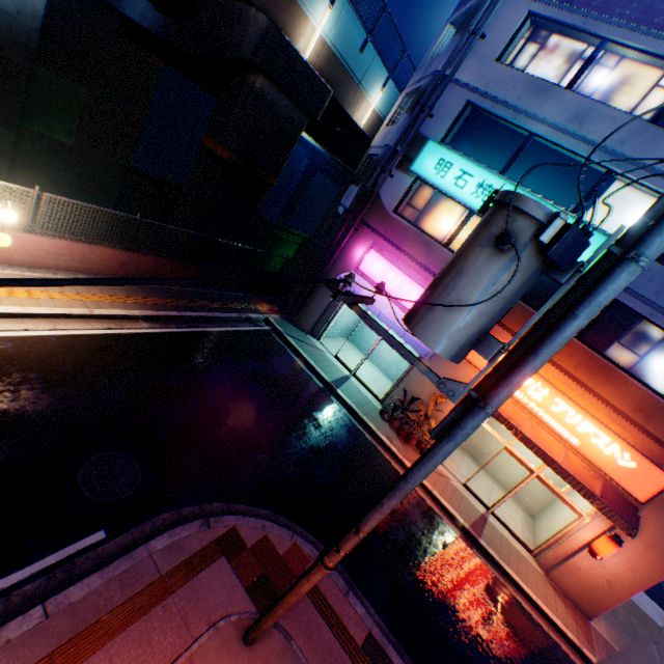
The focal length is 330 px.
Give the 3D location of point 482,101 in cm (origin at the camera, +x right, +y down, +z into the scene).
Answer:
(546, -834, 1200)

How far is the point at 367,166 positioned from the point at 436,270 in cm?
746

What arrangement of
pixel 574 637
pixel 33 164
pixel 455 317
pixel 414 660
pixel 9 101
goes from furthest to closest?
pixel 33 164
pixel 9 101
pixel 574 637
pixel 414 660
pixel 455 317

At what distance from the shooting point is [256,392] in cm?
1079

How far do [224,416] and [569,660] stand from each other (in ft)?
38.4

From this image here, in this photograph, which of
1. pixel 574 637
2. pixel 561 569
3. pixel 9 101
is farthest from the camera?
pixel 9 101

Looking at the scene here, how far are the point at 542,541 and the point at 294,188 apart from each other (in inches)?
2321

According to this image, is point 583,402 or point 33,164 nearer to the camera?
point 583,402

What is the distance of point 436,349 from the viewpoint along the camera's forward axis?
11.1ft

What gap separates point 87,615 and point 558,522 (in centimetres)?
1455

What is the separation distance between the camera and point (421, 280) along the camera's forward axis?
13.8 meters

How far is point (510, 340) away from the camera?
3324 millimetres

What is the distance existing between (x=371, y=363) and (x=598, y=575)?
11.5 metres

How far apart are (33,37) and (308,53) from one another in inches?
457

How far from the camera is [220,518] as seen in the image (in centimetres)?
664

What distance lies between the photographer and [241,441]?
880 cm

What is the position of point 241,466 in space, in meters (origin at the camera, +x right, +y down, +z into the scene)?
(-2.23, 3.31, 8.17)

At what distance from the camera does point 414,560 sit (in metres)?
8.91

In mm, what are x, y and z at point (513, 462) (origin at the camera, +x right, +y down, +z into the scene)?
(8065, 5800, 14789)

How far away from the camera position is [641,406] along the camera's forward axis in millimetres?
10016

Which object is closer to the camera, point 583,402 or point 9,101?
point 583,402

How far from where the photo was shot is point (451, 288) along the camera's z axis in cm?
327

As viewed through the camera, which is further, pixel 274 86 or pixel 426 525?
pixel 274 86
